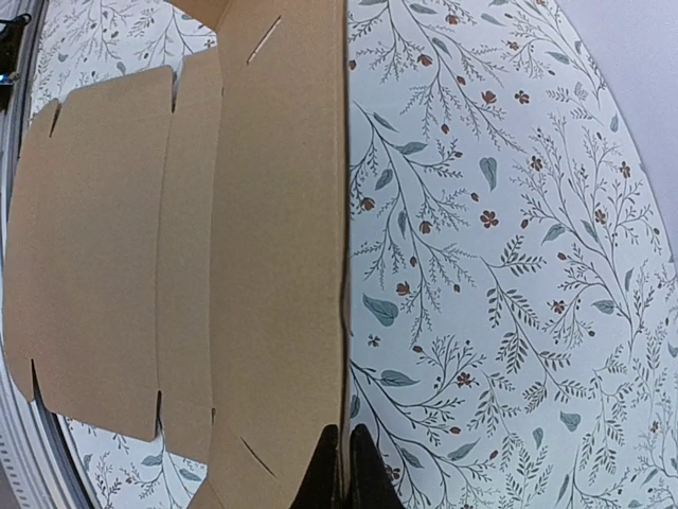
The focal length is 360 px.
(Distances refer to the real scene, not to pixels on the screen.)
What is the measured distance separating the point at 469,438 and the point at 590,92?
0.393 metres

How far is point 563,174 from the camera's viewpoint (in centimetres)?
30.9

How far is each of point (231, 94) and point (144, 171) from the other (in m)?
0.111

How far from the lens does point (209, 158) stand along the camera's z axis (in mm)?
302

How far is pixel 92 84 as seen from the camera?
328 mm

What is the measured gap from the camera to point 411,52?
325 millimetres

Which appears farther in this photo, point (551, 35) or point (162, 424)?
point (551, 35)

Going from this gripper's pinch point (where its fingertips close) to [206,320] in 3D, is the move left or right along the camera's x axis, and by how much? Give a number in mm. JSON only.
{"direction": "left", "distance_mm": 113}

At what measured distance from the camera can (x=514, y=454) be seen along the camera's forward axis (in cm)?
27.8

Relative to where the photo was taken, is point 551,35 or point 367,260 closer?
point 367,260

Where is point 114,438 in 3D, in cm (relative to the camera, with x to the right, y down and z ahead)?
(-22.8, 18.8, 28.3)

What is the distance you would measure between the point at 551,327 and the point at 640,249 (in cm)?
14.9

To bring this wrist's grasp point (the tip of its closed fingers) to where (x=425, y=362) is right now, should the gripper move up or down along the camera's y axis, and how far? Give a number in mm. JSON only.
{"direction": "down", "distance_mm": 40}

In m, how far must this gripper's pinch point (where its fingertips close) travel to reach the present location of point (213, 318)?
0.208

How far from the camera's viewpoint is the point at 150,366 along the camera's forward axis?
0.938 ft

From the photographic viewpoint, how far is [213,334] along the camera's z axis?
272 millimetres

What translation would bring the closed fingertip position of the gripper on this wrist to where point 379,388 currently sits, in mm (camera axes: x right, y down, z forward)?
(32, 62, 195)

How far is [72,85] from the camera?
13.02 inches

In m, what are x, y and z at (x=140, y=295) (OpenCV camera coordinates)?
(-0.182, 0.039, 0.293)

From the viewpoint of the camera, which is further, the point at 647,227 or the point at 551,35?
the point at 551,35

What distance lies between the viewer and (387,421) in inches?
11.21

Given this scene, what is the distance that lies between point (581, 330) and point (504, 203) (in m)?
0.146

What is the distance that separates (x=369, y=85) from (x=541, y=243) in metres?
0.221

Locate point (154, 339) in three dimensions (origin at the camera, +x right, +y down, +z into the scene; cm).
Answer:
(-16.7, 7.8, 28.8)

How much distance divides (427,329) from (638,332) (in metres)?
0.245
